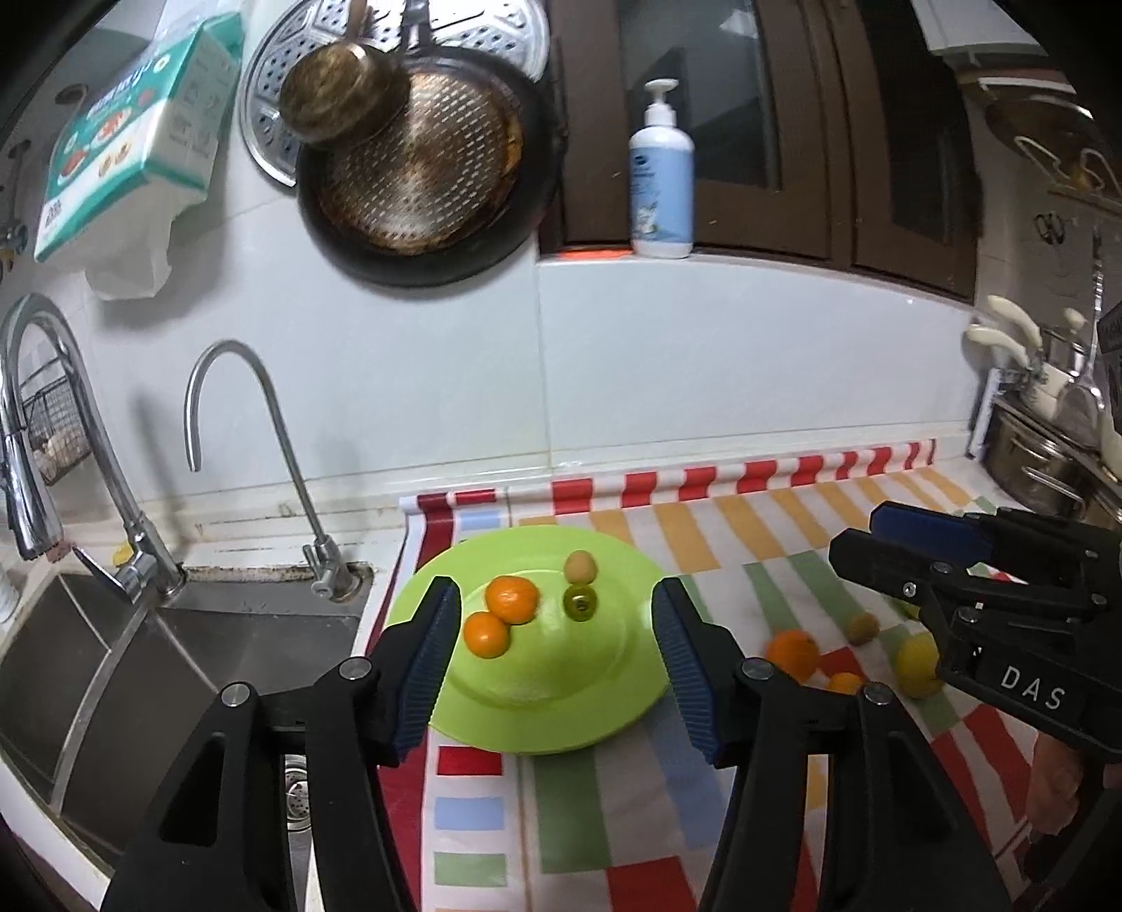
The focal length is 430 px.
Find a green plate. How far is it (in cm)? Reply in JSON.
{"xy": [566, 685], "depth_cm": 26.5}
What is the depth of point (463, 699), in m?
0.249
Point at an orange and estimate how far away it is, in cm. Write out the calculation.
Position in the image: (512, 596)
Endpoints: (484, 599), (538, 599)
Size in pixels = 538 - 484 = 54 px
Actual size ≈ 3.9 cm
Depth = focal length · actual size / size in pixels = 430 · 3.9 / 54 = 31.1 cm
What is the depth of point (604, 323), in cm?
37.5
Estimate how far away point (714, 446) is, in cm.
45.0
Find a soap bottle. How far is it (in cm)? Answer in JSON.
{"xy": [660, 146], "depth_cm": 29.4}
